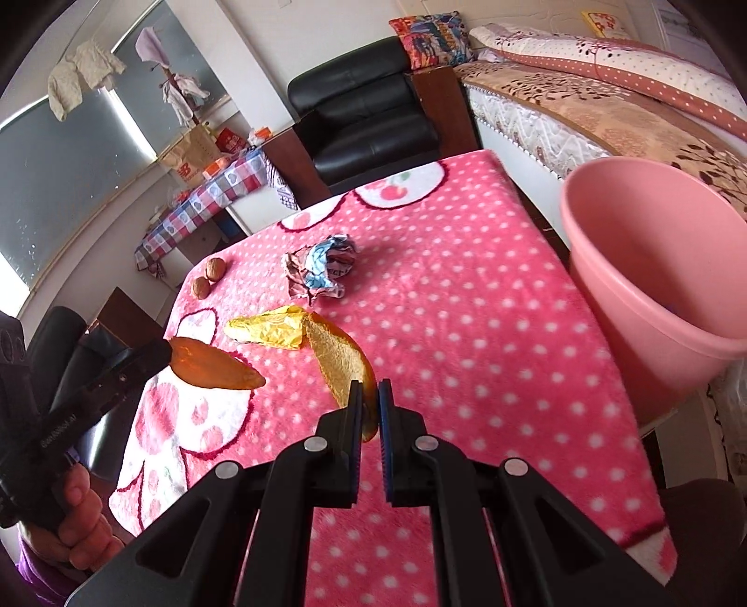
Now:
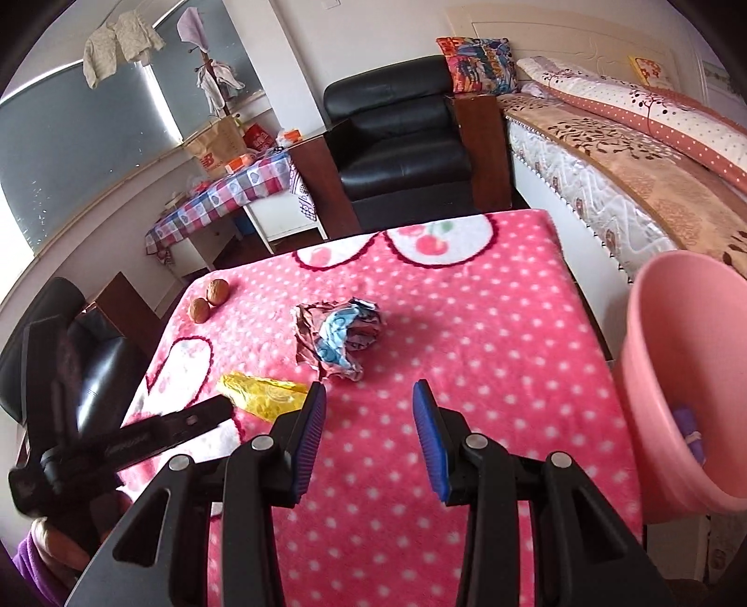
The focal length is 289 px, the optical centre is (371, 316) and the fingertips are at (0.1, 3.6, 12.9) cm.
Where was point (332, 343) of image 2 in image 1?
[316, 271]
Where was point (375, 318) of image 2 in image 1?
[349, 246]
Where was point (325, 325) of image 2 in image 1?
[309, 258]
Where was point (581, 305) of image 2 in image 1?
[524, 210]
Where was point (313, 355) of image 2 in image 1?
[302, 287]
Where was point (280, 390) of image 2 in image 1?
[277, 316]
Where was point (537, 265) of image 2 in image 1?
[482, 189]
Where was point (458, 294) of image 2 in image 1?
[418, 222]
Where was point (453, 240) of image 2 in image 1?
[411, 185]
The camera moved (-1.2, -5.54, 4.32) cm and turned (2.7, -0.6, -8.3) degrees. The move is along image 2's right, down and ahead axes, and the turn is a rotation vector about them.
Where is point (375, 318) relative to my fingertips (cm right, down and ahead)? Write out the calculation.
Same point in image 1: (349, 246)
Lens distortion: small
With the camera's turn undone = (349, 246) rotated by (-2.7, 0.6, 8.3) degrees = (361, 258)
Disparity in y = 258 − 318 = -60 px
Pixels from centre = 258 − 316 = -58 px
Depth = (focal length × move down − pixels from centre × move ahead) ÷ disparity = (289 × (-5.54) − (-58) × 4.32) ÷ (-60) = (-1601.06 − (-250.56)) ÷ (-60) = -1350.5 ÷ (-60) = 22.5 cm
Right of the camera = (x − centre x) × depth ÷ focal length = (375 − 371) × 22.5 ÷ 289 = 0.3 cm
Down from the camera = (y − centre y) × depth ÷ focal length = (318 − 316) × 22.5 ÷ 289 = 0.2 cm
Offset = (right, down, depth) − fingertips = (0.3, 0.2, 22.5) − (0.1, 3.6, 12.9) = (0.2, -3.4, 9.6) cm
If I closed now, would that point be between the fingertips? no
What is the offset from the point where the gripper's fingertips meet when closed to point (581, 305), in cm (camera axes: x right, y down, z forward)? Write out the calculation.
Same point in image 1: (524, 210)
Lens distortion: too large to triangulate
Depth ≈ 18.0 cm
Right of the camera ≈ 16.4 cm
Down from the camera ≈ -0.9 cm
Offset = (right, down, depth) − fingertips = (16.4, -0.9, 18.0) − (0.1, 3.6, 12.9) = (16.3, -4.5, 5.1) cm
If I closed now, would that point be between the fingertips? no
